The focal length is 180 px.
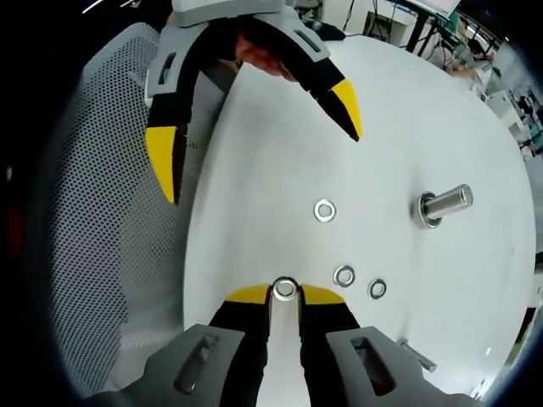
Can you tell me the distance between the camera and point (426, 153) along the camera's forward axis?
15.8 cm

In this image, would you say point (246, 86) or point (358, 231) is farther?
point (246, 86)

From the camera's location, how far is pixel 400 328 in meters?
0.117

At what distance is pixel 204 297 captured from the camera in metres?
0.139

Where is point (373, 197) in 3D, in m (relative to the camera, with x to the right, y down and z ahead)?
(0.089, -0.010, 0.150)

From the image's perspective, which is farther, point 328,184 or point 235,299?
point 328,184

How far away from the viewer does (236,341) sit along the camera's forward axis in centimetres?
5.0

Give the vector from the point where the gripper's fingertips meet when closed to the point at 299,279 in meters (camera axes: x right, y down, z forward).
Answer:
(0.014, -0.003, 0.013)

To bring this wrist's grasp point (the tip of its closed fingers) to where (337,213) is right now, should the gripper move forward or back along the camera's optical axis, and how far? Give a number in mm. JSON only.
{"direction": "forward", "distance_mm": 24}

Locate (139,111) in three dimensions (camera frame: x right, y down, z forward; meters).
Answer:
(-0.120, -0.084, 0.105)

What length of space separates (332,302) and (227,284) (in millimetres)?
95

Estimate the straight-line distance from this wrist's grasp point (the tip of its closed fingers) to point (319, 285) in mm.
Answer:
32

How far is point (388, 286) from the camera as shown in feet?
0.427

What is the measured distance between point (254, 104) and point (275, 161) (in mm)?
83

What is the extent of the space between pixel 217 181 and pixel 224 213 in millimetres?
32

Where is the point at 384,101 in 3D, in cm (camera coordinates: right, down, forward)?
(14.4, -14.2, 17.9)

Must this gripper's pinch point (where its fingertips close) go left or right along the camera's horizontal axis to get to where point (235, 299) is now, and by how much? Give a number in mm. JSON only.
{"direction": "left", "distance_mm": 26}

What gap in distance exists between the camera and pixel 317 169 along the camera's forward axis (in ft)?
0.525

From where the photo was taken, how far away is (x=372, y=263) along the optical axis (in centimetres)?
13.7

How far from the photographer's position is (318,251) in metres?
0.143

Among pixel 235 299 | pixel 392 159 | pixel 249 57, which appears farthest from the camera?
pixel 392 159

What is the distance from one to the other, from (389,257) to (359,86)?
0.218m

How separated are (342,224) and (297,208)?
0.135ft

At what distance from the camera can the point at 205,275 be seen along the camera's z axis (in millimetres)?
144

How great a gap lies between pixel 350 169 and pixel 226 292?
158 millimetres

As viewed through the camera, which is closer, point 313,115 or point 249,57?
point 249,57

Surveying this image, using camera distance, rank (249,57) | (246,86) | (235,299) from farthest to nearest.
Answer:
(246,86)
(249,57)
(235,299)
